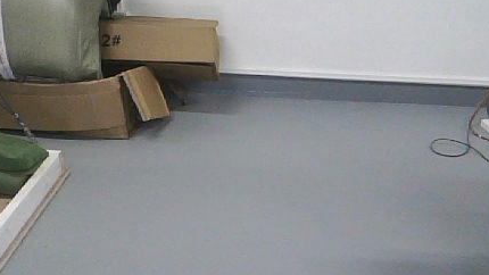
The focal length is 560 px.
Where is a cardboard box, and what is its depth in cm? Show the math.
Pixel: (181, 48)
Endpoints: (158, 76), (161, 17)
Size in pixels = √((161 - 158)² + (76 - 17)²) = 59 px
Physical size ≈ 25.9 cm
Depth = focal length · physical size / size in pixels = 560 · 25.9 / 59 = 245.8 cm
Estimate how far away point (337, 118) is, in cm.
257.4
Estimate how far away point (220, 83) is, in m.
2.77
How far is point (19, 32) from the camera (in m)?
2.11
